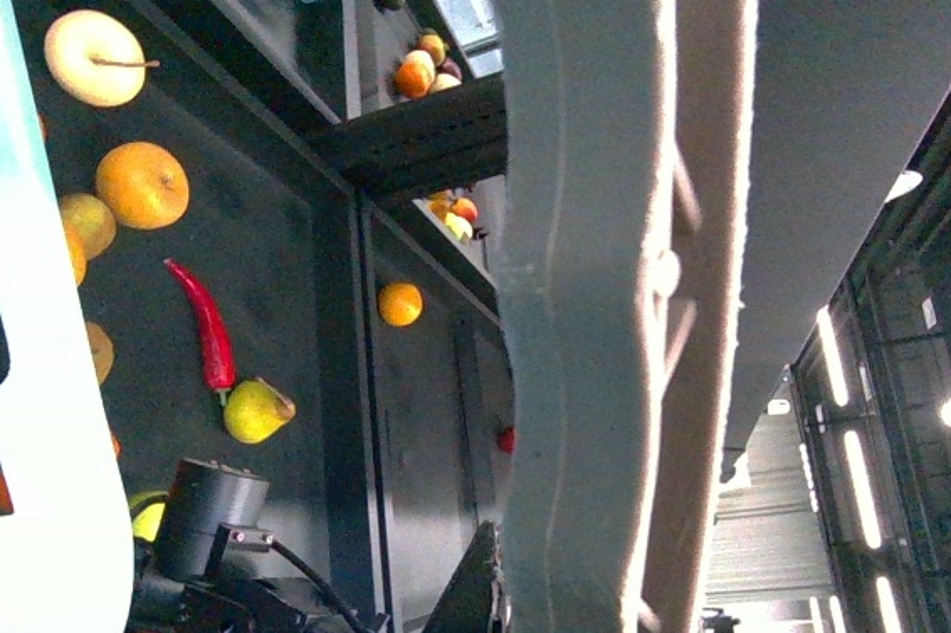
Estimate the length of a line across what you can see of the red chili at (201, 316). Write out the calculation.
Real span ≈ 14.0 cm
Opposite edges: (185, 268), (227, 390)
Apparent span = √((227 − 185)² + (390 − 268)²) = 129 px
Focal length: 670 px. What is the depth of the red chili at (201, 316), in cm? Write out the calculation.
Distance = focal length × real span ÷ apparent span = 670 × 14.0 ÷ 129 = 72.7 cm
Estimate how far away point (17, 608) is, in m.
0.21
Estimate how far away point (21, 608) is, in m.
0.21
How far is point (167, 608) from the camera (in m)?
0.40
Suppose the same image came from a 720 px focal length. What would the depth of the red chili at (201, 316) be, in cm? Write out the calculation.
Distance = focal length × real span ÷ apparent span = 720 × 14.0 ÷ 129 = 78.1 cm
